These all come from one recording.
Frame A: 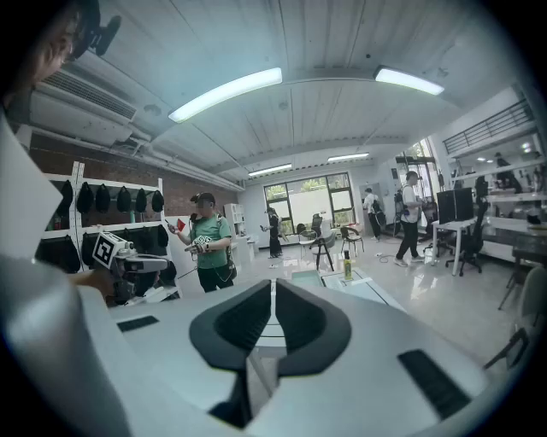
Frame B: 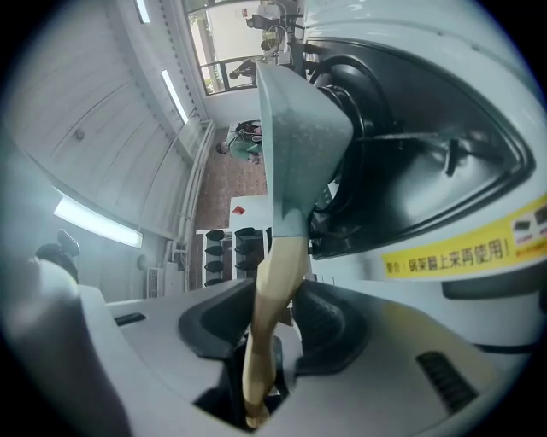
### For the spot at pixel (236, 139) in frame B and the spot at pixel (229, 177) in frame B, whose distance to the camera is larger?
the spot at pixel (229, 177) in frame B

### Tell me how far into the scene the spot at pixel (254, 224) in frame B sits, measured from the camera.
1.78 m

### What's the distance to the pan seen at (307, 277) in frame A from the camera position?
0.70 m

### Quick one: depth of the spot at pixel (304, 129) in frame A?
2.24 m

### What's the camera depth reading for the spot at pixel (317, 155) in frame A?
3.48 m

